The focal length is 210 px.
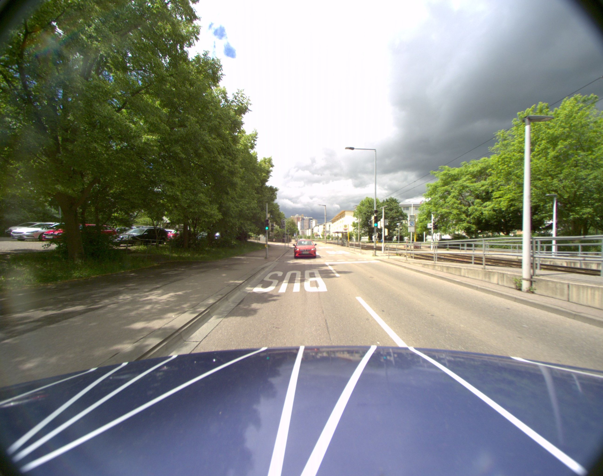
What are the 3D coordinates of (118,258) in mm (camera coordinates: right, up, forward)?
(-9243, -919, 10644)

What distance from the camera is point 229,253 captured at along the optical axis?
60.6ft

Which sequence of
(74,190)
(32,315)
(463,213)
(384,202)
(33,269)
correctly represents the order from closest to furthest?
(32,315) < (74,190) < (33,269) < (463,213) < (384,202)

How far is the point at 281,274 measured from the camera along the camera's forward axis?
982cm

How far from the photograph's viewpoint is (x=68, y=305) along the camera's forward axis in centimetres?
486

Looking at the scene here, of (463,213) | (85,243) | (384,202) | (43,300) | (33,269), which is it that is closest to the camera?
(43,300)

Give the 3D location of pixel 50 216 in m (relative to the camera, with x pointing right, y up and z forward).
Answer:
(-27.94, 2.64, 23.43)

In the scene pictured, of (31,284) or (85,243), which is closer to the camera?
(31,284)

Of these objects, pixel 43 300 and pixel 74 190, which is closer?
pixel 43 300

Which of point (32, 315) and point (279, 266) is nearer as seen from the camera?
point (32, 315)

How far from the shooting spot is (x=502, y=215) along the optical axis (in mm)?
22229

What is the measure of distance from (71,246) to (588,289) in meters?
16.0

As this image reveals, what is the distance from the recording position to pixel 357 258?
57.2 ft

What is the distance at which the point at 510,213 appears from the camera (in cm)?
1990

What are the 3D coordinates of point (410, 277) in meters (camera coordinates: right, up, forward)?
(4.52, -1.55, 8.87)

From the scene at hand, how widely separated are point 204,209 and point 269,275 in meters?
4.02

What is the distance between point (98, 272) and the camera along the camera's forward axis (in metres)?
8.71

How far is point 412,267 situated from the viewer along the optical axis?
402 inches

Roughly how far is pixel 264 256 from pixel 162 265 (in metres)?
8.35

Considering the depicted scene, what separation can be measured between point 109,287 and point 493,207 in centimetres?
2859

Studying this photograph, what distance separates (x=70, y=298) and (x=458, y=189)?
101 ft

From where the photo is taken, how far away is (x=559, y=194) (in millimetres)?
15726

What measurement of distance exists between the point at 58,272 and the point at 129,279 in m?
2.41
